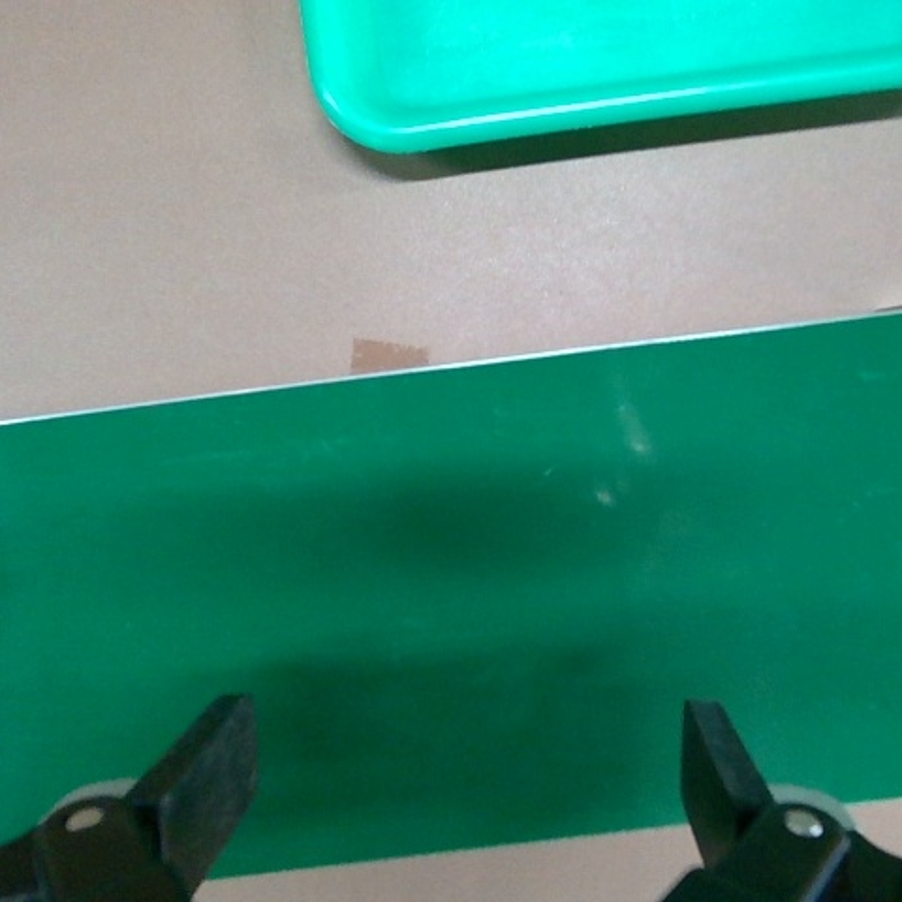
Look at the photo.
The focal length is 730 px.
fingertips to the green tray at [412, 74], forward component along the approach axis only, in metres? 0.122 m.
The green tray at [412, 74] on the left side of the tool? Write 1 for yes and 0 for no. 1
